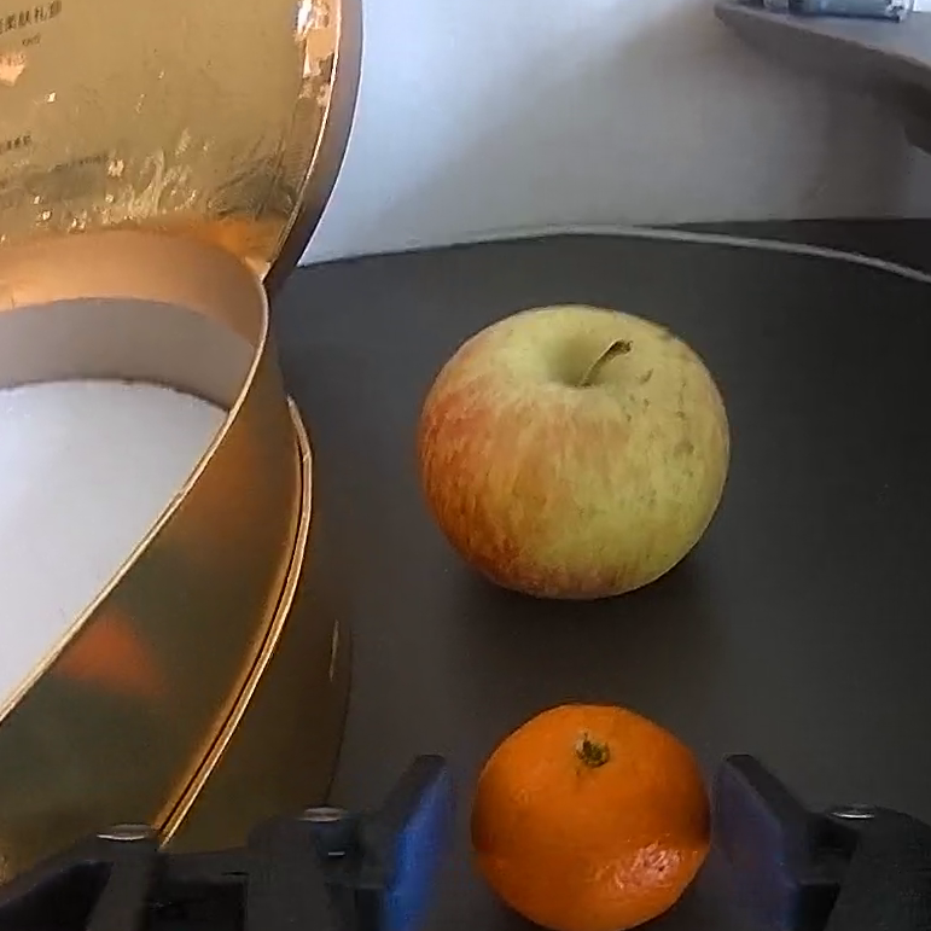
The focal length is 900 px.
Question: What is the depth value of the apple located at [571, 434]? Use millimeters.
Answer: 196 millimeters or so.

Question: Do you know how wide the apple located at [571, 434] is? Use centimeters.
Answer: 7.4 centimeters, roughly.

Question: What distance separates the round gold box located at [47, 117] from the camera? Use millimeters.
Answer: Close to 295 millimeters.

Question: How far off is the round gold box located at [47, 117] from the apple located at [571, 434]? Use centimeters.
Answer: approx 29.4 centimeters

